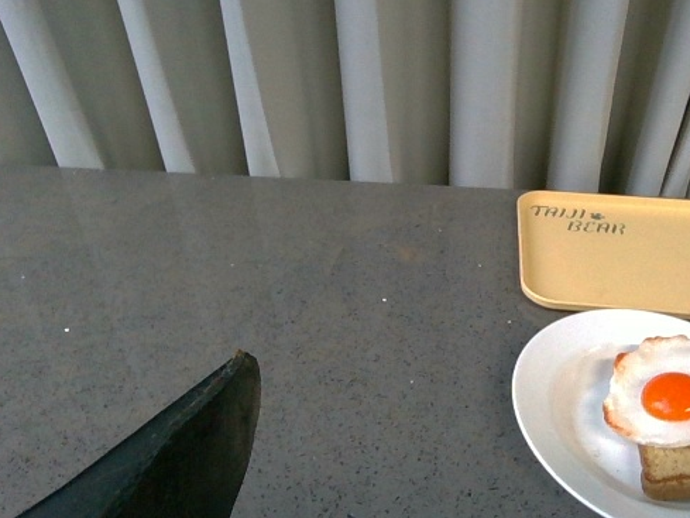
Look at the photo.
> Give the straight-line distance between the egg and the tool tip.
A: 50.8 centimeters
B: 30.7 centimeters
B
